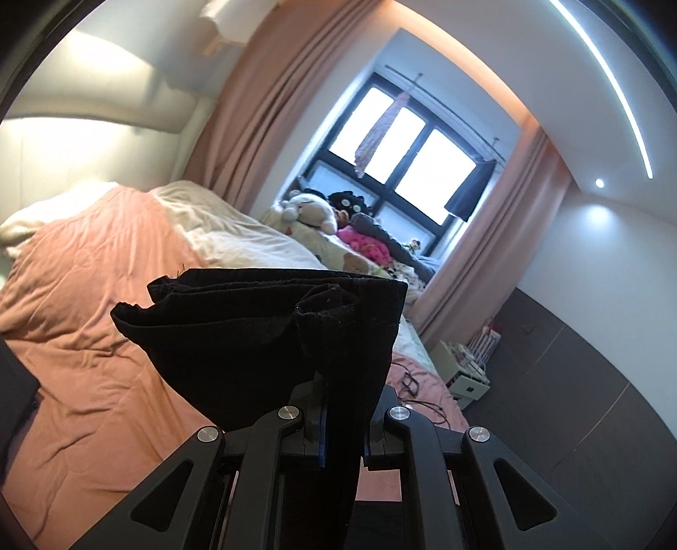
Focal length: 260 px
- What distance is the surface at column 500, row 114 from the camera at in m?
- 1.58 meters.
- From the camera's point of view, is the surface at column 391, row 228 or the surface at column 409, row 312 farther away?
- The surface at column 391, row 228.
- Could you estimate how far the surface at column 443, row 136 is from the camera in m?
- 2.10 meters.
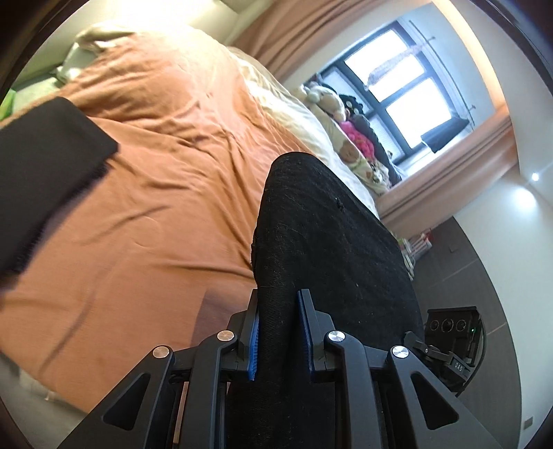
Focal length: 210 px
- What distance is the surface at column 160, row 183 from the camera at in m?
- 0.31 meters.
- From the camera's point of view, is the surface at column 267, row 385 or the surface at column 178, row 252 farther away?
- The surface at column 178, row 252.
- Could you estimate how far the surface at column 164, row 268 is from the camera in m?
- 0.25 meters.
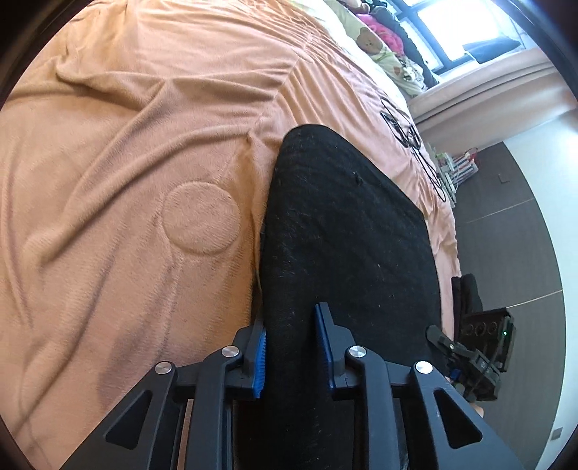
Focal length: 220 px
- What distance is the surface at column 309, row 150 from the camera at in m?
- 0.16 meters.
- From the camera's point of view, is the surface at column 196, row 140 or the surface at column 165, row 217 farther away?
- The surface at column 196, row 140.
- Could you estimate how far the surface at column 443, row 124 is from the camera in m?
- 1.20 meters.
